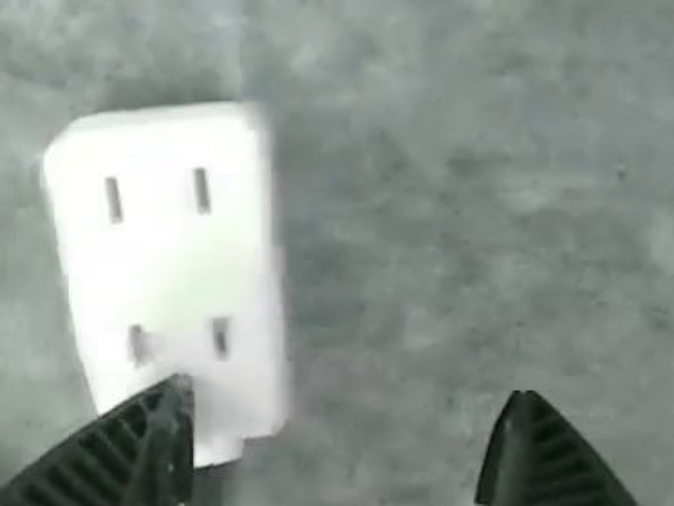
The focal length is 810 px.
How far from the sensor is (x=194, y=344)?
0.137m

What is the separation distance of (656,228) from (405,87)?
0.053 m

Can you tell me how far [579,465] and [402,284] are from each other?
4.4 centimetres

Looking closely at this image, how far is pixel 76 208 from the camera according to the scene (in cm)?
12.9

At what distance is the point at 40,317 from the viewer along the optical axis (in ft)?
0.439

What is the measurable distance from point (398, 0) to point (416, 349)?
0.059m

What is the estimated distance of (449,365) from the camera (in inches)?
5.81

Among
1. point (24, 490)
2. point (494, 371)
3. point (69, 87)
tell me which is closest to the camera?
point (24, 490)

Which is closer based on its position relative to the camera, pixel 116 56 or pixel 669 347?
pixel 116 56

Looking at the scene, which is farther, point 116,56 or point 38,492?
point 116,56

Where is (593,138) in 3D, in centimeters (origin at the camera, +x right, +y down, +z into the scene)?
(4.4, -2.0, 14.7)

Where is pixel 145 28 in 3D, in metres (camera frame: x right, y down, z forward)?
(-0.030, -0.036, 0.129)

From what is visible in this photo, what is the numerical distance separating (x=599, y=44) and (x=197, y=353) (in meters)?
0.085

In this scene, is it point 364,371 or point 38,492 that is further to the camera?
point 364,371

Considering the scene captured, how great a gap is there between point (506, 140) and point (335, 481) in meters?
0.068

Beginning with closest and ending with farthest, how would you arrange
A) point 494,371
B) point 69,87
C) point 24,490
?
point 24,490, point 69,87, point 494,371

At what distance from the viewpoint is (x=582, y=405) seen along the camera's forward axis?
0.507 feet

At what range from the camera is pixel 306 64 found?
0.134 metres

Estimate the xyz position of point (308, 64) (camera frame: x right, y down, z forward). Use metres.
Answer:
(-0.005, -0.031, 0.134)

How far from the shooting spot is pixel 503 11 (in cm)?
14.0

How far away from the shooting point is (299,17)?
0.132 meters

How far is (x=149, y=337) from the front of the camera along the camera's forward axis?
5.34 inches

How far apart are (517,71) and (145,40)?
6.2 centimetres
